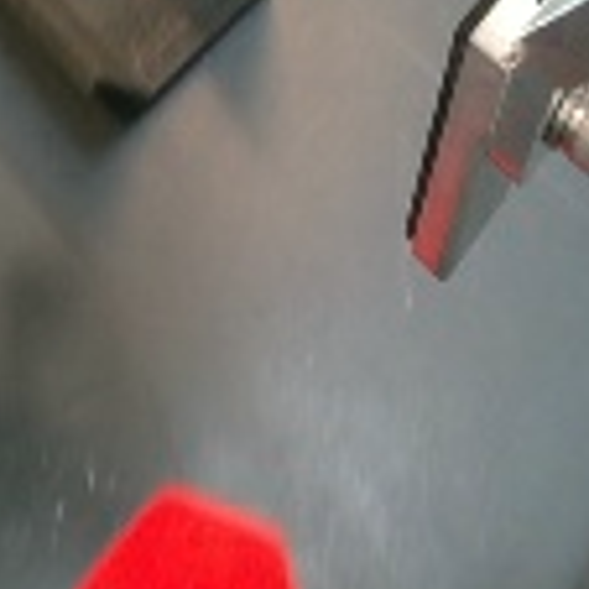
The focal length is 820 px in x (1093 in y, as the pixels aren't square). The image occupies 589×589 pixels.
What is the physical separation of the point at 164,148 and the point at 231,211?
0.116 ft

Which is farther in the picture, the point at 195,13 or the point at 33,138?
the point at 195,13

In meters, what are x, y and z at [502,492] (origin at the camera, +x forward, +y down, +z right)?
(0.293, 0.050, 0.070)

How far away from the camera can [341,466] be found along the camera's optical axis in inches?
11.36

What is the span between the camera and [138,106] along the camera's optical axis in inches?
13.09

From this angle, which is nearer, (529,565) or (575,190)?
(529,565)

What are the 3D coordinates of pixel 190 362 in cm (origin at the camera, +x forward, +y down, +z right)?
(29.5, 1.8, -3.8)

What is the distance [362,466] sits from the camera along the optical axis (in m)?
0.29

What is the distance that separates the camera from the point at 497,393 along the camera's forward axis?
0.31m

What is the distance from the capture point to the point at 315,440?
0.29m

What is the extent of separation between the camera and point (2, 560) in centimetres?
26.2

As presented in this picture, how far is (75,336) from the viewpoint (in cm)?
29.3

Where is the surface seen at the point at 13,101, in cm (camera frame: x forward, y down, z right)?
(32.6, -6.0, -11.7)

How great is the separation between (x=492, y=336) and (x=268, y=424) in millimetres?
89

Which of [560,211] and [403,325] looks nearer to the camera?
[403,325]

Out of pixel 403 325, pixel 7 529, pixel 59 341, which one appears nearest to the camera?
pixel 7 529

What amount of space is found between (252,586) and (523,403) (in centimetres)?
16.4

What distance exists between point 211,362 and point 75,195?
0.247 ft

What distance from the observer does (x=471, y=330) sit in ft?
1.03

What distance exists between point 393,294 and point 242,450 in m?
0.07

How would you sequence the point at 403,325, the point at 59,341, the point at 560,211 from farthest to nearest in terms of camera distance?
the point at 560,211
the point at 403,325
the point at 59,341

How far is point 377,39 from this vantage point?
36.2cm

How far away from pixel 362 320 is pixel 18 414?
0.13 m
